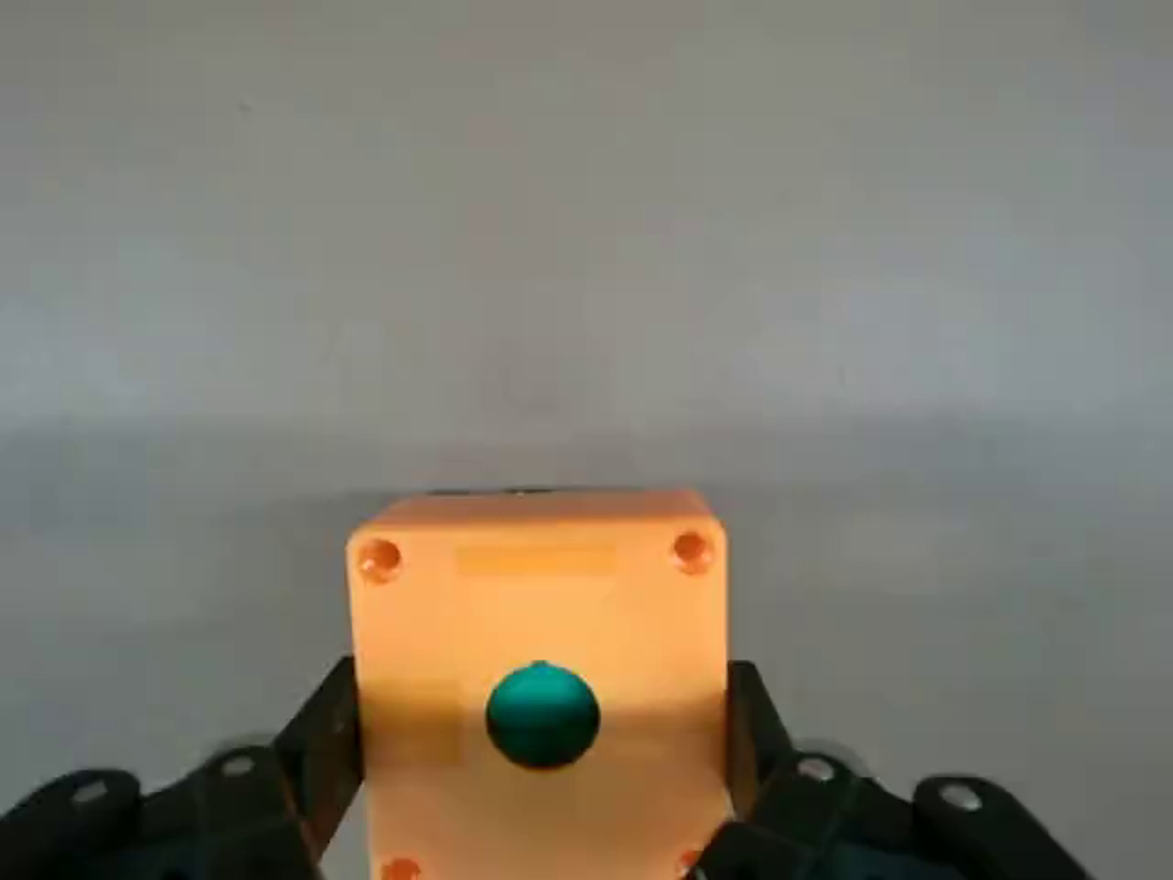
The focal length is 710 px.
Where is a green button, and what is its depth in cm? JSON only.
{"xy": [541, 714], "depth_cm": 14.0}
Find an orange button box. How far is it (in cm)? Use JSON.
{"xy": [537, 604], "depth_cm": 13.7}
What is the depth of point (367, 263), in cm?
20.4
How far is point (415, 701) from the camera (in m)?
0.14
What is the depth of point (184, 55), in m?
0.20
